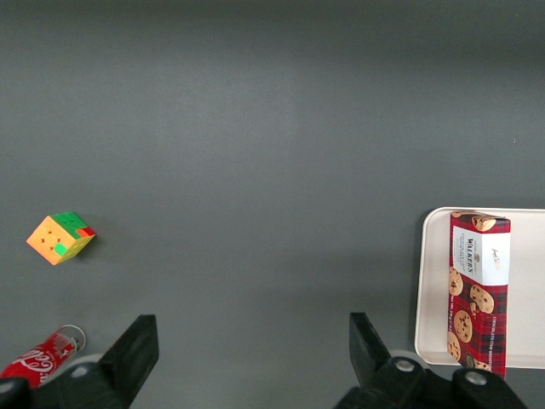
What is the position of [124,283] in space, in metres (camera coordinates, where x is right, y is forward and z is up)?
(-0.260, 0.570, -0.129)

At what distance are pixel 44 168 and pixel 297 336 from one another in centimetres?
51.5

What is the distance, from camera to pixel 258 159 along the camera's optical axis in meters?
0.54

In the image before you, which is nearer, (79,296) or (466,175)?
(466,175)

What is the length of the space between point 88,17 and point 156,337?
0.57 meters

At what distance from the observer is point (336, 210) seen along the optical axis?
0.54 meters

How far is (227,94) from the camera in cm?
52.5

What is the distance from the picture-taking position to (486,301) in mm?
456

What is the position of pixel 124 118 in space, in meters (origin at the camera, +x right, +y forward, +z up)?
(-0.245, 0.536, 0.147)

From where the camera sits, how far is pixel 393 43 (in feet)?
1.66

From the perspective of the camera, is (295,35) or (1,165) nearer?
(295,35)

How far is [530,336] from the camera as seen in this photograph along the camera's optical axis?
0.55m

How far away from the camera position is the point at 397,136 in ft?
1.71

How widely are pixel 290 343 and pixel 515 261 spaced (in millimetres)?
397

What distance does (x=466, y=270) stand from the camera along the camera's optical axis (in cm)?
49.7

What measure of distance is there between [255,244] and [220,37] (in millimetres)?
334

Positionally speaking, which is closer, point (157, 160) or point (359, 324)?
point (359, 324)

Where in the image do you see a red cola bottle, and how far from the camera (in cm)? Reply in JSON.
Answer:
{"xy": [38, 362], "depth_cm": 47.8}
